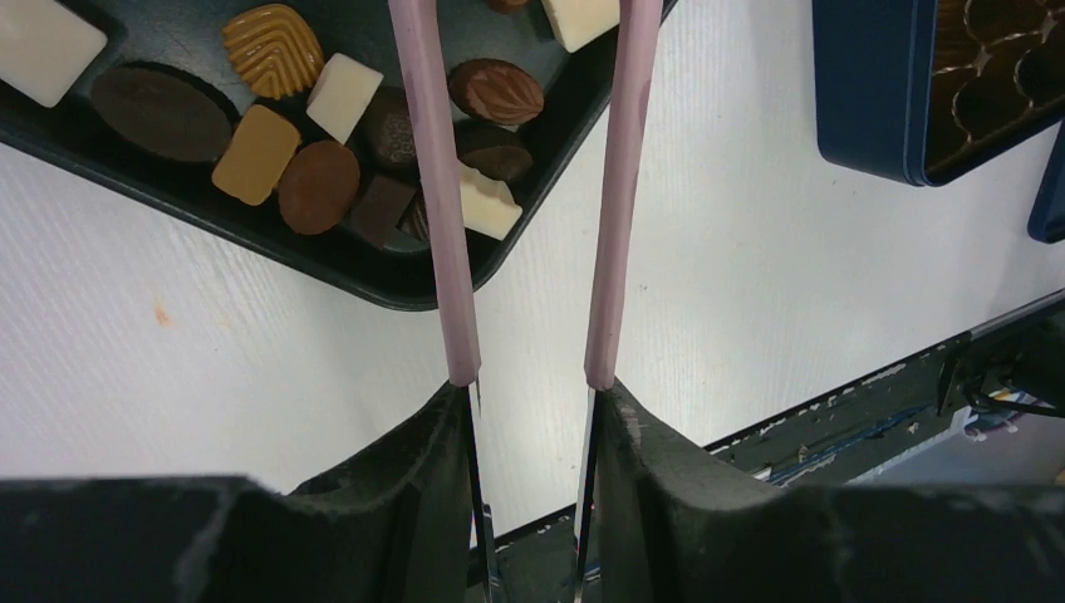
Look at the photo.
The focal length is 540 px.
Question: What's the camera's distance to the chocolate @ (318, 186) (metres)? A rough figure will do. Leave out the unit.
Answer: 0.19

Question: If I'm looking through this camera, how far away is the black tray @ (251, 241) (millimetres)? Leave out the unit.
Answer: 186

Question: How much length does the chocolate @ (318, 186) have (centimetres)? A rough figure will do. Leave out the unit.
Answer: 4

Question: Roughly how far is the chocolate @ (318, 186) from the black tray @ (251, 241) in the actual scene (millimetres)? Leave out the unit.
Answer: 30

